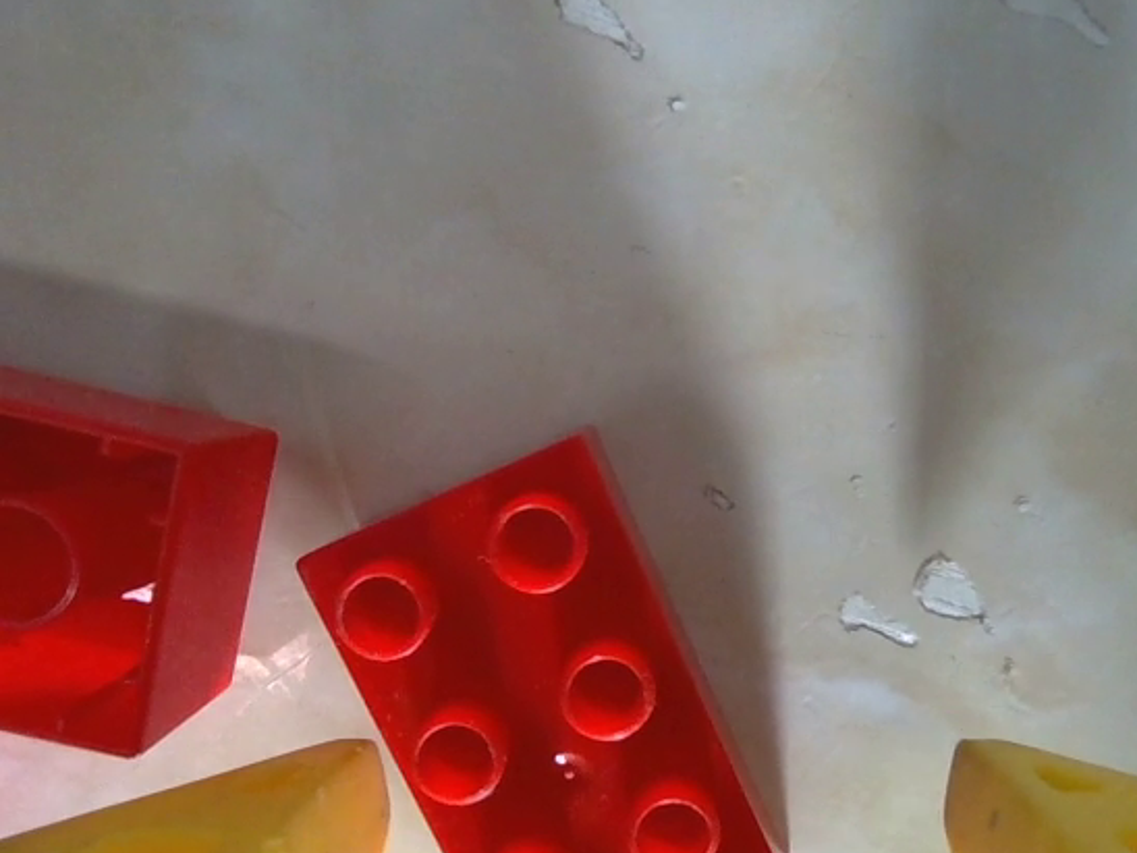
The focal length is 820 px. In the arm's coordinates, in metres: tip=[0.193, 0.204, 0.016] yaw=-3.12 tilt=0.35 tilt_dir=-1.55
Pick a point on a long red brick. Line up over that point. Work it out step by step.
Long red brick: at (561, 694)
Going straight down, the gripper lands at: (669, 782)
Error right in the picture ≈ -0.011 m
Error up in the picture ≈ 0.015 m
Picture right, in the arm's axes = (cos(yaw), sin(yaw)) = (cos(-3.12), sin(-3.12)) = (-1.000, -0.022)
Picture up, in the arm's axes = (-sin(yaw), cos(yaw)) = (0.022, -1.000)
Move = error right × picture right + error up × picture up = -0.011 × (-1.000, -0.022) + 0.015 × (0.022, -1.000) = (0.011, -0.015) m
Target = tip + move = (0.193, 0.204) + (0.011, -0.015) = (0.204, 0.189) m
Distance to move = √(0.011² + (-0.015)²) = 0.019 m
Already lined up (within 0.02 m)? 0.019 < 0.02, so yes
